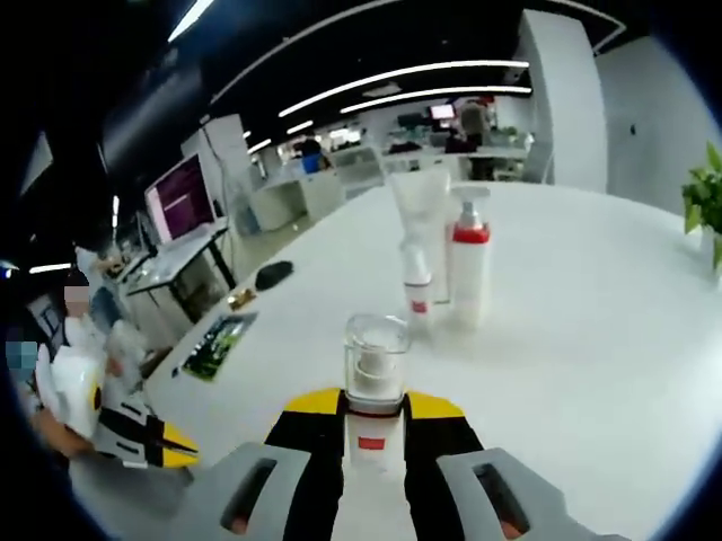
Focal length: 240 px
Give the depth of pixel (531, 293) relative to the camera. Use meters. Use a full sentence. The camera sees pixel (531, 293) at a depth of 0.304 m.
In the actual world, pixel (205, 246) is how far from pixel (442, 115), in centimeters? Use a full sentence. Going straight from pixel (205, 246) to pixel (442, 115) covers 476.1 cm.
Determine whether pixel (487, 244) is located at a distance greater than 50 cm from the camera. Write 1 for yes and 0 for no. 0
